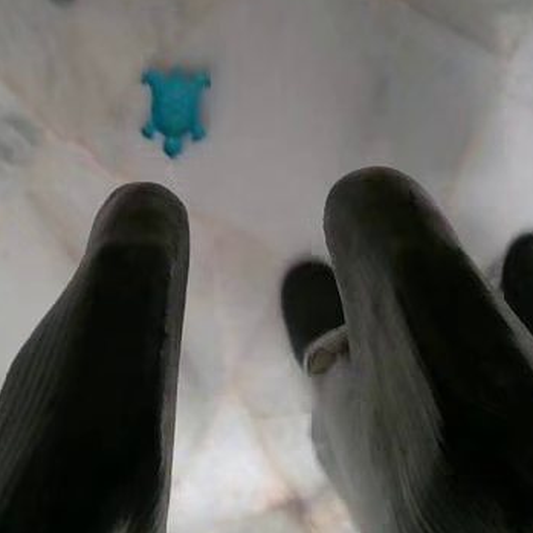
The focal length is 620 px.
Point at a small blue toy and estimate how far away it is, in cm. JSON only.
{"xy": [176, 106], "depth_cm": 64.1}
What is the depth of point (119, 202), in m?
0.098
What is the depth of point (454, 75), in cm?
63.8
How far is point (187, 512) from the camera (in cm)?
64.9
